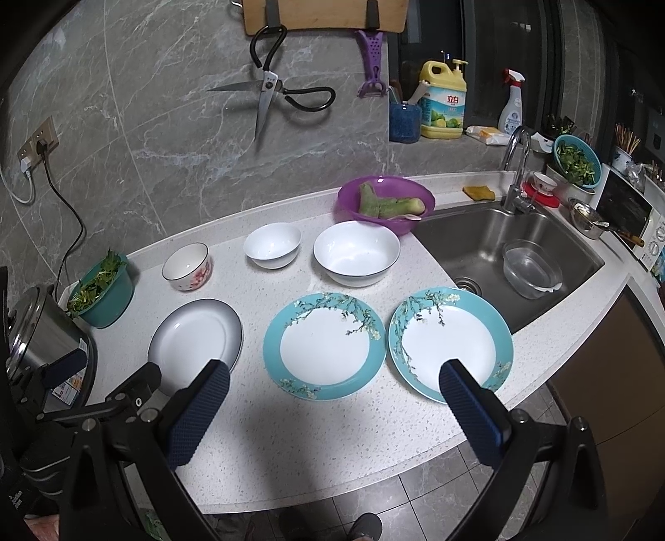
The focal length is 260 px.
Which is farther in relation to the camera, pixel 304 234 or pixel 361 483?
pixel 304 234

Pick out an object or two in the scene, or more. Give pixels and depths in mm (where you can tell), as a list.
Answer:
- large white bowl [356,252]: 513 mm
- small white bowl [272,245]: 534 mm
- grey-rimmed plate [195,339]: 390 mm
- sink [478,243]: 745 mm
- green vegetable [387,202]: 538 mm
- pink-flowered bowl [187,266]

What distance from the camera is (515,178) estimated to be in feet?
1.918

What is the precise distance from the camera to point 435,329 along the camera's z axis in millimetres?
373

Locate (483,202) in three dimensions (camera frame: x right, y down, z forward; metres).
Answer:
(0.466, -0.258, 0.654)

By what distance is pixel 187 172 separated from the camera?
43.3 centimetres

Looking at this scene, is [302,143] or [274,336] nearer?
[274,336]

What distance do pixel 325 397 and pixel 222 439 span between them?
159mm

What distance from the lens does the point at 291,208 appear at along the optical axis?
22.74 inches

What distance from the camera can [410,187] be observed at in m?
0.555

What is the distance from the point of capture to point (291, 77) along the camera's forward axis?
363 millimetres

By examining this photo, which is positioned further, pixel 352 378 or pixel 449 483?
pixel 449 483

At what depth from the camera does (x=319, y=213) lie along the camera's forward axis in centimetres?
61.0

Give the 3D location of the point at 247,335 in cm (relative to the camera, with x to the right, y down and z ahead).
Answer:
(-14.0, 8.1, 39.4)

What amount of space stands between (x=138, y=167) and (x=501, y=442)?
639 millimetres

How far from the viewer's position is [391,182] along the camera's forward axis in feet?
1.869

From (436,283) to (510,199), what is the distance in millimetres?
496

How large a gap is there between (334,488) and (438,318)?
29.8 cm
